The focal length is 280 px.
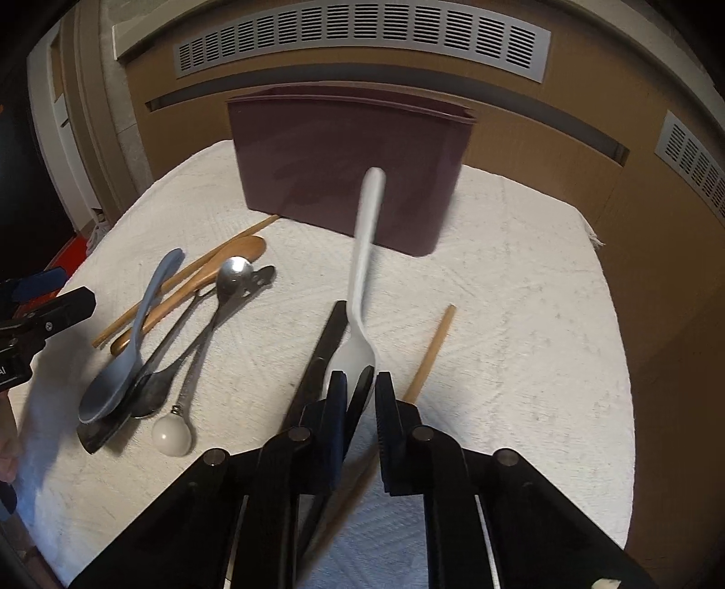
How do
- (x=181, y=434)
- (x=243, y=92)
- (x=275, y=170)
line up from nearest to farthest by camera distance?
1. (x=181, y=434)
2. (x=275, y=170)
3. (x=243, y=92)

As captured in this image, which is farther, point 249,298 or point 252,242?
point 252,242

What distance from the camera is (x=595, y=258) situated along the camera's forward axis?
21.7 cm

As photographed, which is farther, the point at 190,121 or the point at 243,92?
the point at 190,121

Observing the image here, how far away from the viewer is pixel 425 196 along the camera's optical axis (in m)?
0.163

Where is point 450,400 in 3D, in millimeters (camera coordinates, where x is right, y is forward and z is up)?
(47, 136, -49)

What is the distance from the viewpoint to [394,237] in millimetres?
195

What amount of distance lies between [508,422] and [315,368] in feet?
0.359

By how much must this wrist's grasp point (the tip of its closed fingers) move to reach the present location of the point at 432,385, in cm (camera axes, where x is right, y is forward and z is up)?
(3.7, 1.2, -0.5)

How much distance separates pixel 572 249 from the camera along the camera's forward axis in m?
0.222

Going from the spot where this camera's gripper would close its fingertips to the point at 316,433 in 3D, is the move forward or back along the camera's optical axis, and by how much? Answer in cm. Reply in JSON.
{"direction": "back", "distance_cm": 5.0}

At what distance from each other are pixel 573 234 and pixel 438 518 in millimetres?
323

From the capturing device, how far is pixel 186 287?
170mm

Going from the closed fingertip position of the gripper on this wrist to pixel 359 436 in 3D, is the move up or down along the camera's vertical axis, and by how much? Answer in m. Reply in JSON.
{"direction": "down", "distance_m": 0.026}

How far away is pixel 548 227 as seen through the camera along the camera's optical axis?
24.2cm

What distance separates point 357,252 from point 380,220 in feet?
0.092

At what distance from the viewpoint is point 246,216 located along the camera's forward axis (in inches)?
9.02

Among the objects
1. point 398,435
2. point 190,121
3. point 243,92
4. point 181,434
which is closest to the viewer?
point 398,435

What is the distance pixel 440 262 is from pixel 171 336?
195mm

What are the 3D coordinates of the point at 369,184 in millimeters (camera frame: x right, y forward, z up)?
(6, 168, 80)

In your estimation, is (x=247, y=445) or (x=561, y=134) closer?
(x=247, y=445)

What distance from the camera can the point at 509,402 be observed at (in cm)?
13.4

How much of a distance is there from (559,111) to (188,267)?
1.423 ft

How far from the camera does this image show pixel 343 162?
6.49 inches

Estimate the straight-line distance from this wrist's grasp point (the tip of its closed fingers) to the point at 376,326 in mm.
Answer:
44

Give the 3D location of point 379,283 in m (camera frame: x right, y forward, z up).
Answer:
(0.012, 0.184, 0.016)

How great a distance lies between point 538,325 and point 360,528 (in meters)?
0.166
